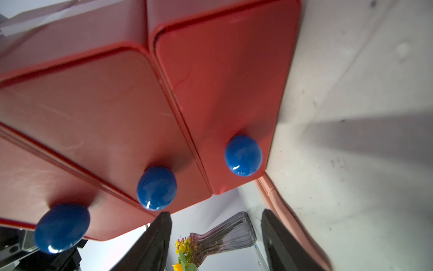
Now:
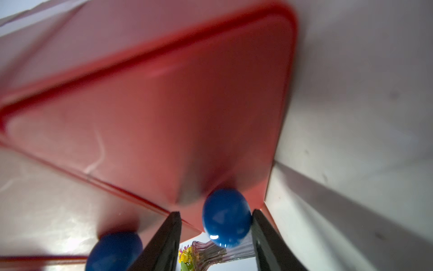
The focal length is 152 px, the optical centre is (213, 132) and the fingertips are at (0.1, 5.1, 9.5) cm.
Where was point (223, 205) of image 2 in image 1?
[241, 145]
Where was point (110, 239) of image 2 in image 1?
[156, 170]
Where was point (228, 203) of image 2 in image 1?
[245, 144]
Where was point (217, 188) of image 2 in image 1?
[237, 133]
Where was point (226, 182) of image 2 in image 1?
[244, 129]
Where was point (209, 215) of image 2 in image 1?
[231, 153]
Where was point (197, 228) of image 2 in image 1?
[210, 186]
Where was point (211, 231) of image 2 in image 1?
[232, 163]
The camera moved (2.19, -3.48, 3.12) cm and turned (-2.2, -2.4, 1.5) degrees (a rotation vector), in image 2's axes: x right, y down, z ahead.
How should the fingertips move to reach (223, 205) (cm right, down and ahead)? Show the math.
Match in image 1: (241, 145)
Lens distortion: small
Without the rotation = (241, 145) rotated by (2.2, 2.4, -1.5) degrees = (248, 138)
Shift in y = 138 - 205 = -67 px
Pixels from centre = 138 - 132 = 6 px
Depth = (focal length * move down - pixels from centre * move ahead) / shift = (152 * (-3.48) - 6 * 3.12) / (-67) = (-528.96 - 18.72) / (-67) = -547.68 / (-67) = 8.2 cm
Right of the camera: about 0.5 cm
Down from the camera: about 3.7 cm
Offset = (right, down, depth) - fingertips = (0.5, 3.7, 8.2) - (0.1, 5.1, 9.5) = (0.4, -1.4, -1.3) cm
Would closing now pinch that exact spot? no
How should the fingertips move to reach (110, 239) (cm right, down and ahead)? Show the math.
Match in image 1: (156, 170)
Lens distortion: small
Without the rotation = (156, 170) rotated by (2.2, 2.4, -1.5) degrees = (165, 165)
Shift in y = 165 - 239 = -74 px
Pixels from centre = 165 - 132 = 33 px
Depth = (focal length * move down - pixels from centre * move ahead) / shift = (152 * (-3.48) - 33 * 3.12) / (-74) = (-528.96 - 102.96) / (-74) = -631.92 / (-74) = 8.5 cm
Right of the camera: about -5.8 cm
Down from the camera: about 5.6 cm
Offset = (right, down, depth) - fingertips = (-5.8, 5.6, 8.5) - (0.1, 5.1, 9.5) = (-5.9, 0.5, -1.0) cm
Would closing now pinch that exact spot? no
